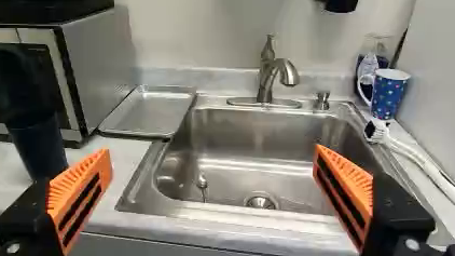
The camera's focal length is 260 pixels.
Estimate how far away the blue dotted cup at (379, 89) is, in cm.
78.0
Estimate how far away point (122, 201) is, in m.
0.529
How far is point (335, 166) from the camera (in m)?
0.150
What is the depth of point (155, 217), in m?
0.491
